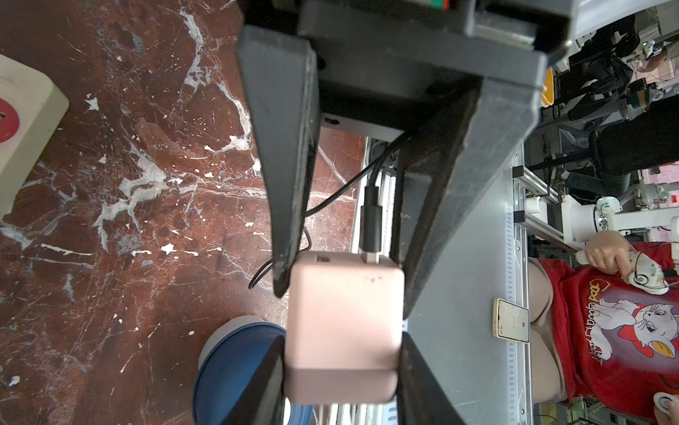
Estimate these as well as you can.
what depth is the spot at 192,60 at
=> About 27.2 centimeters.
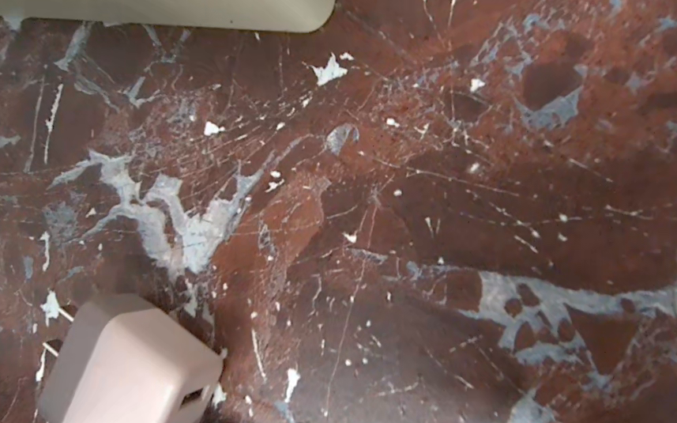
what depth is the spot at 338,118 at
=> About 18.3 centimeters.
